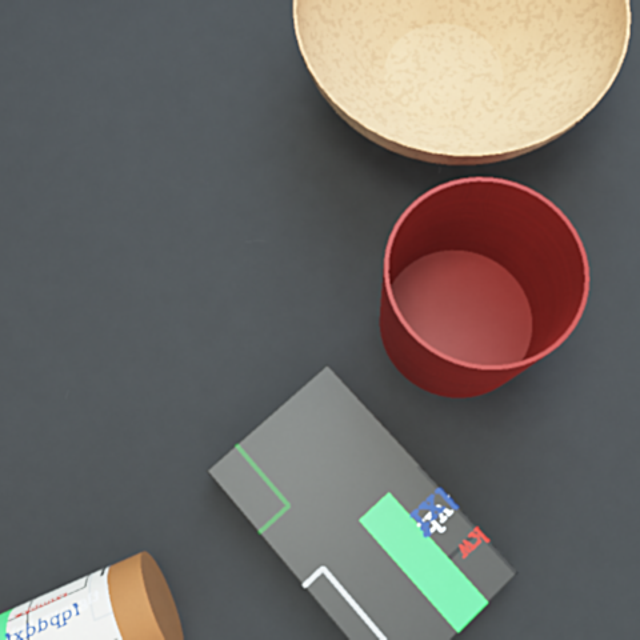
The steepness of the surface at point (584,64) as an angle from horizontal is 51°.
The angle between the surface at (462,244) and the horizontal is 86°.
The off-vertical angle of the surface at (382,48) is 57°.
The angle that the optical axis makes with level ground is 74°.
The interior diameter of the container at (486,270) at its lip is 3 in.
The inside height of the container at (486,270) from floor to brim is 3 in.
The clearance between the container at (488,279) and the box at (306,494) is 1 in.
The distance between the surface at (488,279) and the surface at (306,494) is 6 in.
